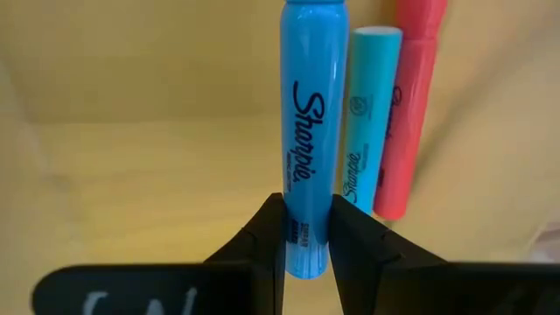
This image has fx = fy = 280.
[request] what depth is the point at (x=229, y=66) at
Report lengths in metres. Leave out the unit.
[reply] 0.103
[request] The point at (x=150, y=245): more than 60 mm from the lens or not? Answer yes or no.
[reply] Yes.
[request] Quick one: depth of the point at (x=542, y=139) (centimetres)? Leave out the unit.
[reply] 17.7
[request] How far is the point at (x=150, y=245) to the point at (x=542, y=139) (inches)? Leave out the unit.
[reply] 9.5
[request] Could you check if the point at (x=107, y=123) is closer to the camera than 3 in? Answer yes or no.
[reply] No.
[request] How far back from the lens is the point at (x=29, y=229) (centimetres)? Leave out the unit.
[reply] 12.0
